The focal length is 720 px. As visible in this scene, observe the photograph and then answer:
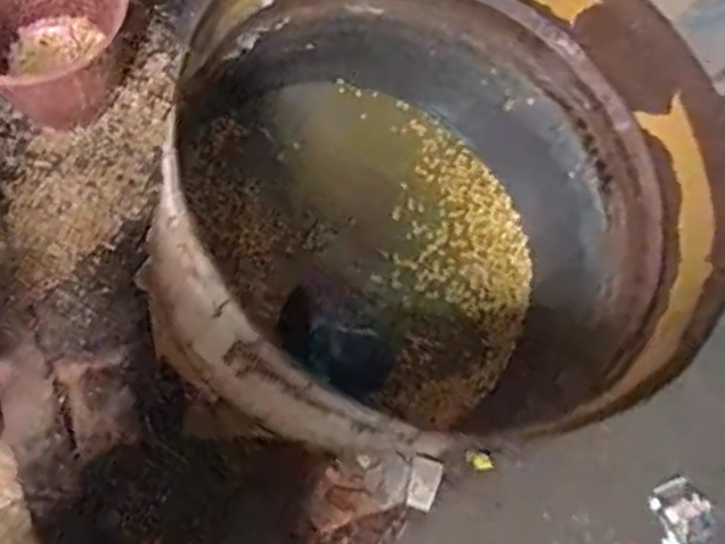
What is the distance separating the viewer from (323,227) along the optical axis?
1.125m

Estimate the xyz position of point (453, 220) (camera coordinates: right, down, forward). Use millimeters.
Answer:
(129, -85, 1184)

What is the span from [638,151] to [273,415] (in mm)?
554

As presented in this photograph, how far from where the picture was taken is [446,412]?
3.665ft

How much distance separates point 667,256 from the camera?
0.898 metres

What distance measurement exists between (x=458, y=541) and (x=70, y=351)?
0.719 m

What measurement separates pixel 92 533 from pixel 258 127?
2.226 feet

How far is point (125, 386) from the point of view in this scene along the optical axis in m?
1.133

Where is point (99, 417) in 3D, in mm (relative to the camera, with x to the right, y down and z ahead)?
(-420, 231, 1117)

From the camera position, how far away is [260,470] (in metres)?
1.205

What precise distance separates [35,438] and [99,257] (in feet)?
1.013

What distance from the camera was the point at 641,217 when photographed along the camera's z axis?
0.967m

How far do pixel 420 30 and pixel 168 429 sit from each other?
2.397 feet

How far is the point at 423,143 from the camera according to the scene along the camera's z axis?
3.967 feet

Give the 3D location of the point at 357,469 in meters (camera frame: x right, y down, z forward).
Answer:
(-0.023, 0.318, 1.254)

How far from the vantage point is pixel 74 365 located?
44.50 inches

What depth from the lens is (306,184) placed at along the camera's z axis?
1.136 metres

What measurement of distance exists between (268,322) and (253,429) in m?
0.242
